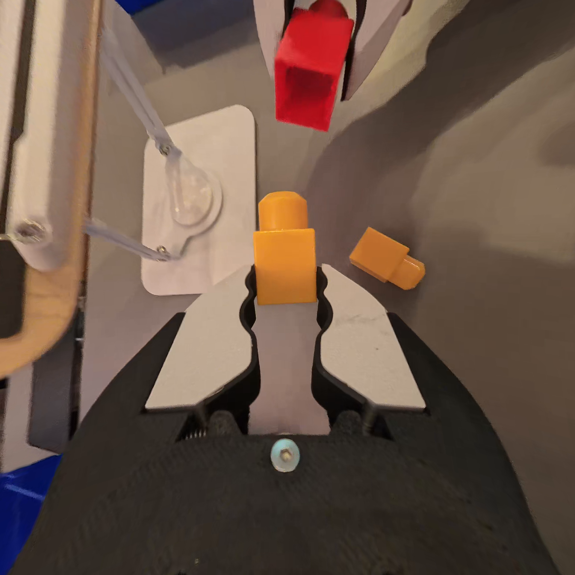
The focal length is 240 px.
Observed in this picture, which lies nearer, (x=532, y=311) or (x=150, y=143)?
(x=532, y=311)

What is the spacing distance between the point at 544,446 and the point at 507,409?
33mm

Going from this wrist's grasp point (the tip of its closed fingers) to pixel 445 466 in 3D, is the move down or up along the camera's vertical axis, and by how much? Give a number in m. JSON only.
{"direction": "down", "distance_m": 0.048}

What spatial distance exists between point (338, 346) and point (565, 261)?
0.23 metres

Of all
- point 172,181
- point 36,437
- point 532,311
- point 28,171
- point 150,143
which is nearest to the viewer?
point 28,171

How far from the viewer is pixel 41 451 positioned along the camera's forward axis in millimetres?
368

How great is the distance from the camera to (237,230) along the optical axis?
28.2cm

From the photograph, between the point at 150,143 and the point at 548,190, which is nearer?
the point at 548,190

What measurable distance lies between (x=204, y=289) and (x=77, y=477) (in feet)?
0.82

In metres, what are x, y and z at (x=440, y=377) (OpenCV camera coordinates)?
(0.044, 0.026, 0.069)

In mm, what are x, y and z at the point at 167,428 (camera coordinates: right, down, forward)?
(-28, 33, 57)

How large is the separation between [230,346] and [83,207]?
13.9cm

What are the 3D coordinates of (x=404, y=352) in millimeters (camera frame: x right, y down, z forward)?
(37, 21, 76)

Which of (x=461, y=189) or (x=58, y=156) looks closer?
(x=58, y=156)

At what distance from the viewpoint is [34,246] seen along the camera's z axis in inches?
4.58

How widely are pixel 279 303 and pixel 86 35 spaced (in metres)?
0.20

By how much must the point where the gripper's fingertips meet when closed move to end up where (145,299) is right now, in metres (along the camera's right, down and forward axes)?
(-0.190, 0.027, 0.179)

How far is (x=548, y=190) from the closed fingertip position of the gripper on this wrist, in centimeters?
22.9

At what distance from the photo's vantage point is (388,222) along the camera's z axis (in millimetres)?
233

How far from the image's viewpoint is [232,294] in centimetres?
10.1

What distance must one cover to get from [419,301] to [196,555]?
22.8 centimetres

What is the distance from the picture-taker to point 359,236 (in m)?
0.24

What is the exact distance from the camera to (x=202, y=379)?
68mm

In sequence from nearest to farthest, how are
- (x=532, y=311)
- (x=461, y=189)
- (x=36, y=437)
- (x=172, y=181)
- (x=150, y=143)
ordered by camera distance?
1. (x=532, y=311)
2. (x=461, y=189)
3. (x=172, y=181)
4. (x=150, y=143)
5. (x=36, y=437)

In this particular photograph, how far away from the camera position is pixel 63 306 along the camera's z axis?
135 mm

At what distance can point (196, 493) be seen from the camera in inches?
1.72

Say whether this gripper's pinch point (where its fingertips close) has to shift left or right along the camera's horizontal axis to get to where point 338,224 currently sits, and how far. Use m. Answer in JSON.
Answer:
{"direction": "right", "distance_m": 0.053}
